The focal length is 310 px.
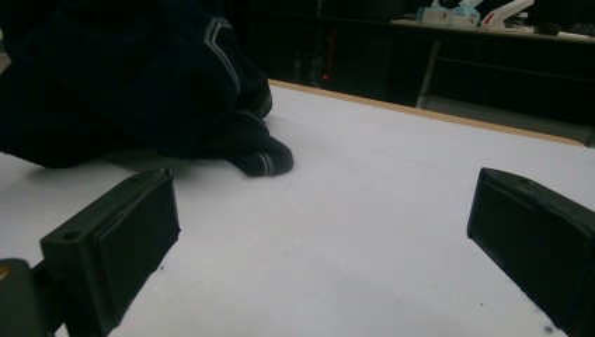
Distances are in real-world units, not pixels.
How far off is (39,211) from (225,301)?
165 mm

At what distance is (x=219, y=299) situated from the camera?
171mm

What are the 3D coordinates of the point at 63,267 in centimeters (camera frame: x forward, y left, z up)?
(5.6, 4.3, -1.8)

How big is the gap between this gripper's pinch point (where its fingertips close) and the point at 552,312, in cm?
7.1

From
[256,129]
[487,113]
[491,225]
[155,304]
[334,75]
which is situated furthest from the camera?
[334,75]

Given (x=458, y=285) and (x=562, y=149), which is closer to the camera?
(x=458, y=285)

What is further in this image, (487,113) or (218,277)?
(487,113)

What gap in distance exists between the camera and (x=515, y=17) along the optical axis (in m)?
1.074

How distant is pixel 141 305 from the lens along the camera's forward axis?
16.5 cm

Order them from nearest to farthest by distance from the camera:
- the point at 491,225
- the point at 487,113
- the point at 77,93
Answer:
1. the point at 491,225
2. the point at 77,93
3. the point at 487,113

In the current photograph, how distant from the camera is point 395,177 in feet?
0.956

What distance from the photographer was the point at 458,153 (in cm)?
34.0

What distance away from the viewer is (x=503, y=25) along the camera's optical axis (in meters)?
1.064

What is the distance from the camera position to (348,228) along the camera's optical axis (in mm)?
226

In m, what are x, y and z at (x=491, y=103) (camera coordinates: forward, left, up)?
(1.527, -0.982, 0.328)

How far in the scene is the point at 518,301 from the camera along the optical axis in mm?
179

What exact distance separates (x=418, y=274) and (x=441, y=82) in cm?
160.3

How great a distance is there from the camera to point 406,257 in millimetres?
205

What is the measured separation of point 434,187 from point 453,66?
4.896 ft

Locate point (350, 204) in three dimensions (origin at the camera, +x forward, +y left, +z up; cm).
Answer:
(25.2, -4.4, -3.0)

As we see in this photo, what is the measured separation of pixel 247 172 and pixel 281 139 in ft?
0.255

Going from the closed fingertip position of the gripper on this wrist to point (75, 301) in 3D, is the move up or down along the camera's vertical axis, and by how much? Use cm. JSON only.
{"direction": "down", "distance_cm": 1.9}

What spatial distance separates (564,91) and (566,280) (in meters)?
1.802

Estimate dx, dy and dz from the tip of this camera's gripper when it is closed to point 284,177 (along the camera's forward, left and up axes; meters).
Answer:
(0.168, 0.021, -0.002)

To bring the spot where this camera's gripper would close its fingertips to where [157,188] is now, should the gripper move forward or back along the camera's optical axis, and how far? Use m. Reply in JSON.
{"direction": "back", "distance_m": 0.030}

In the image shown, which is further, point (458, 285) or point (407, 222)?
point (407, 222)

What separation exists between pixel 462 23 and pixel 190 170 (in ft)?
3.952
